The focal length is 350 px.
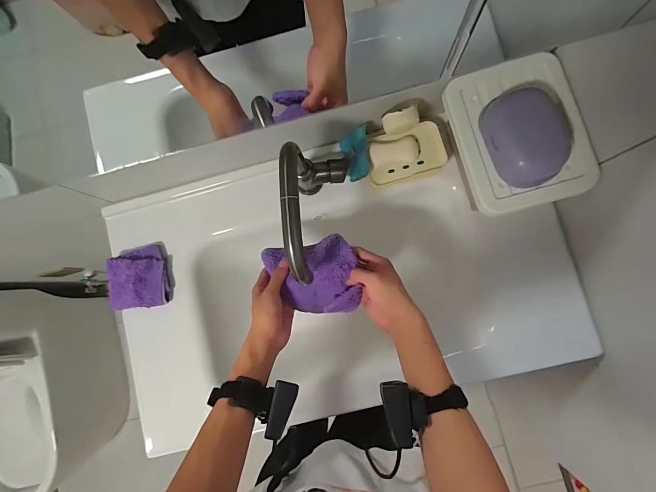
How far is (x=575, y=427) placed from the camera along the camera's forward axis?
2.389 feet

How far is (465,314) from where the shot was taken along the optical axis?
0.692m

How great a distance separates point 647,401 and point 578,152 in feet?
1.229

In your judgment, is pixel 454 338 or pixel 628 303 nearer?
pixel 628 303

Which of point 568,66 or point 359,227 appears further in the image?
point 359,227

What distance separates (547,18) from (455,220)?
0.367 m

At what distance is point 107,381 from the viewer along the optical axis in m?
1.367

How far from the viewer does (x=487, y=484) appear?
35.9 centimetres

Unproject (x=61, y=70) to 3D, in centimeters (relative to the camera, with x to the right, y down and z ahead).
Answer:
(-115.5, -76.0, 152.4)

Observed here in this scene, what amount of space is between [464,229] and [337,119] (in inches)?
12.33

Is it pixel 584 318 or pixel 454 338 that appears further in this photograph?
pixel 454 338

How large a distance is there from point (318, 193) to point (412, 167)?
17.6 centimetres

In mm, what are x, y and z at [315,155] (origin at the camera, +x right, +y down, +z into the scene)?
(-24, -167, 655)

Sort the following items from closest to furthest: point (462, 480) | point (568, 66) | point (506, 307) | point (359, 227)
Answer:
point (462, 480) → point (568, 66) → point (506, 307) → point (359, 227)

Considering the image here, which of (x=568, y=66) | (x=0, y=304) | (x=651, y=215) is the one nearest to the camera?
(x=651, y=215)

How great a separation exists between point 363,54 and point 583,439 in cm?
87.0

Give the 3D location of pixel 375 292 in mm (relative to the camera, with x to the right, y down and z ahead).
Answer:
(65, 64, 484)

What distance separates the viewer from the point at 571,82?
0.493 metres

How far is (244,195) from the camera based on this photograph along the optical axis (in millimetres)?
756

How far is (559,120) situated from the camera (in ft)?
1.493

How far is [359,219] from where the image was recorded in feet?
2.513

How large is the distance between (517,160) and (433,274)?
0.312 metres

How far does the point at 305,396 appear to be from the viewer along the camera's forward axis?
1.995 ft
